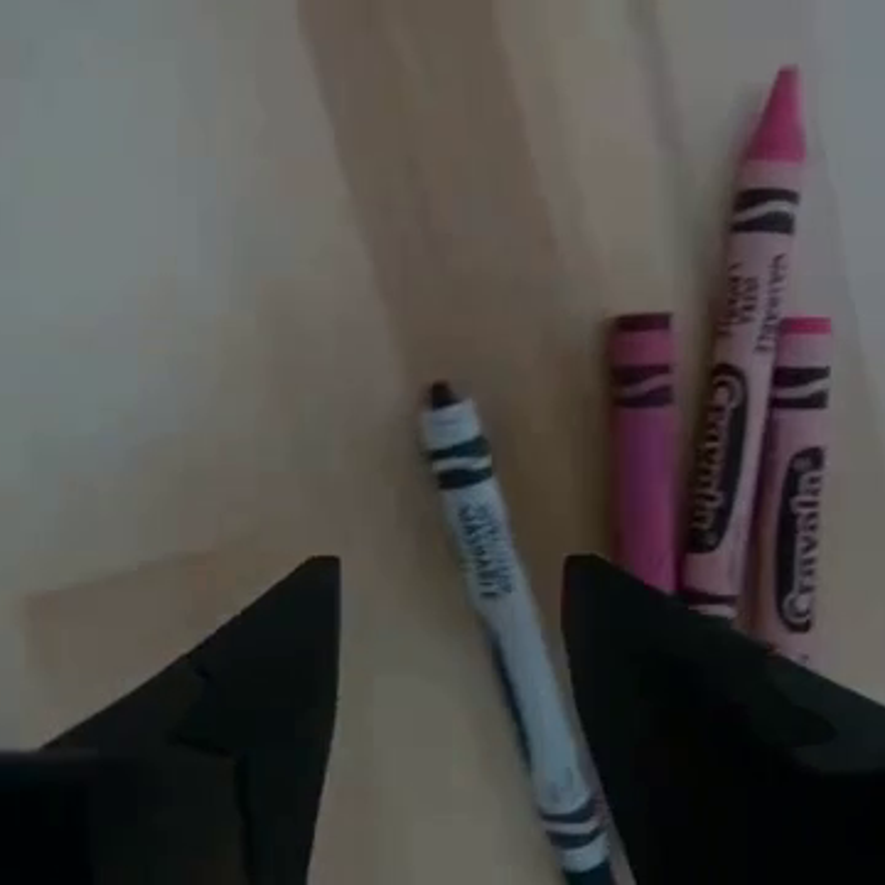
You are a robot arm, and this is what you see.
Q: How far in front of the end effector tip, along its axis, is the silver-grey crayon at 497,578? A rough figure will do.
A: 1 cm
